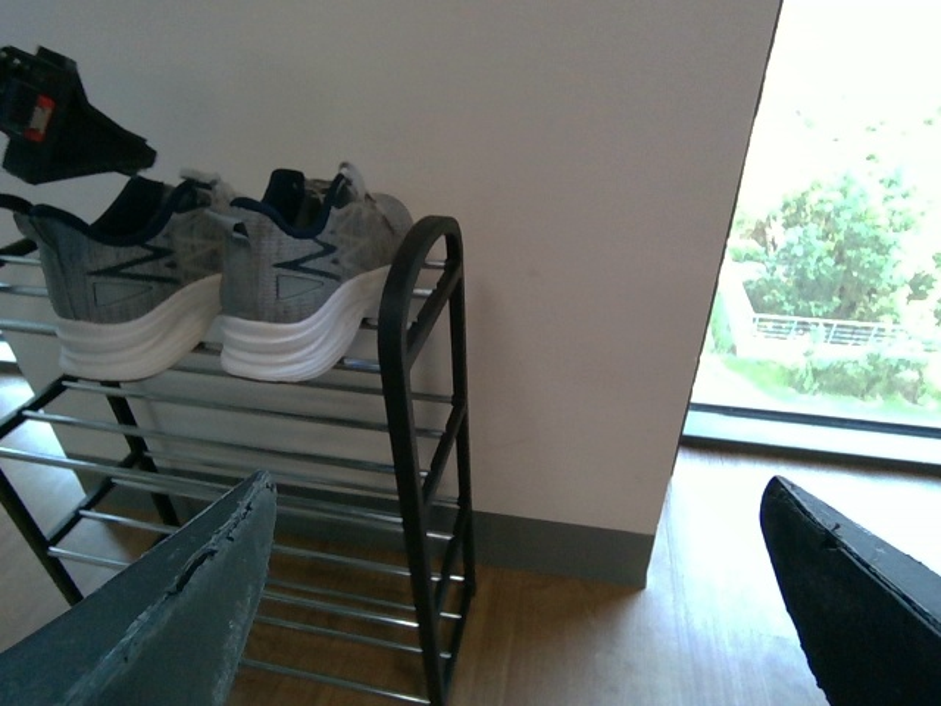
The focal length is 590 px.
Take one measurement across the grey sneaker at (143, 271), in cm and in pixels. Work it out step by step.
Actual span ≈ 12.8 cm
Edges: (121, 193), (171, 365)
Span in the image = √((171 − 121)² + (365 − 193)²) = 179 px
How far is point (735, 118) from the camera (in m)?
0.49
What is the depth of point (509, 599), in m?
0.84
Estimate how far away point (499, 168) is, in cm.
54.5
